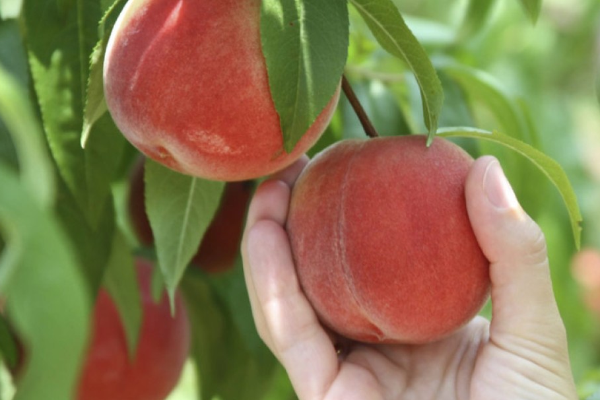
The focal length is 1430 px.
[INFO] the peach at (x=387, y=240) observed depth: 480 mm.
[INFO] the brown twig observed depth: 511 mm.
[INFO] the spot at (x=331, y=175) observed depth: 494 mm.
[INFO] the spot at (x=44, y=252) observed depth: 347 mm.
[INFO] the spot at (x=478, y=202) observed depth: 481 mm.
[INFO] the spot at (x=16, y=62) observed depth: 526 mm.
